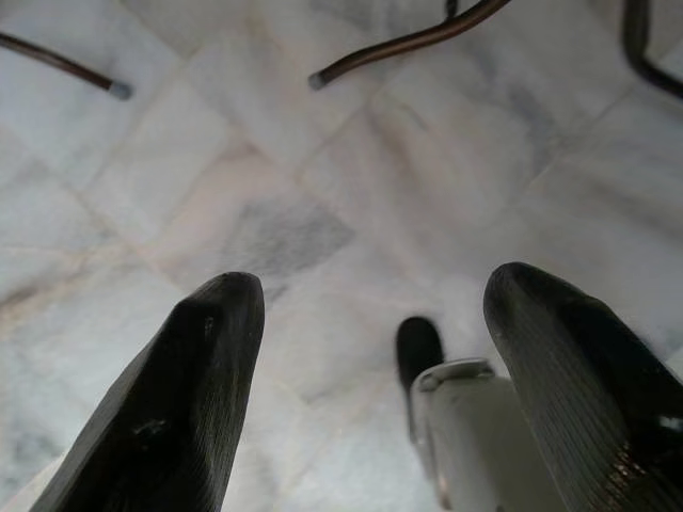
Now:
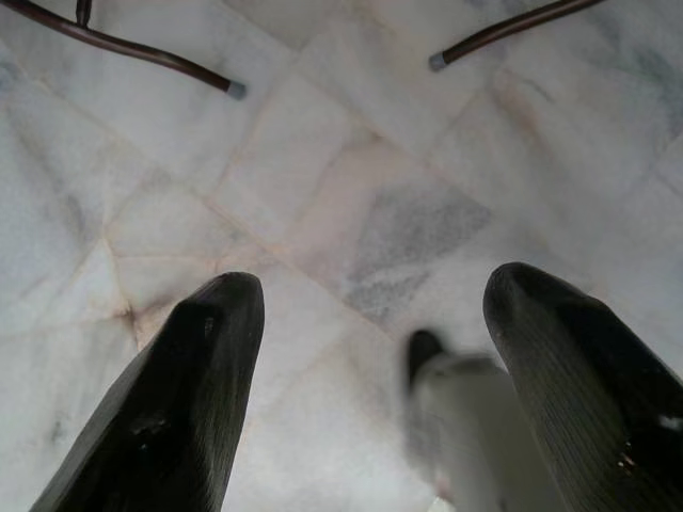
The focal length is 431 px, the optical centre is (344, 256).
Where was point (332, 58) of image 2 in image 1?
[219, 68]
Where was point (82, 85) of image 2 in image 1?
out of view
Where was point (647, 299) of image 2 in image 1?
hidden
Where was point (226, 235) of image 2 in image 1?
[95, 233]
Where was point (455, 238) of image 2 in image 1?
[316, 254]
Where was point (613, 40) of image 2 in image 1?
[489, 74]
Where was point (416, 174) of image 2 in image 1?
[286, 188]
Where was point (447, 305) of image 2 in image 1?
[301, 320]
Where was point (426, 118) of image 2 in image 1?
[302, 135]
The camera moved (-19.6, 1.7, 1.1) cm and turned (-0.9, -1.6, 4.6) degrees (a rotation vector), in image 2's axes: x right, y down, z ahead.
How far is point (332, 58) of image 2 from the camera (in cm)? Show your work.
In image 1: (219, 68)
Lens distortion: small
Corrected for the turn = (219, 68) rotated by (0.9, 1.6, -4.6) degrees = (216, 72)
Shift in x = 216 - 332 = -116 px
Pixels from centre = 216 - 344 = -128 px
Depth = (focal length * move right - pixels from centre * move ahead) / shift = (431 * (-19.6) - (-128) * 1.1) / (-116) = (-8447.6 - (-140.8)) / (-116) = -8306.8 / (-116) = 71.6 cm
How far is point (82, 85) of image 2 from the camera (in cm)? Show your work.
In image 1: out of view, so can't triangulate
Depth: about 75.5 cm
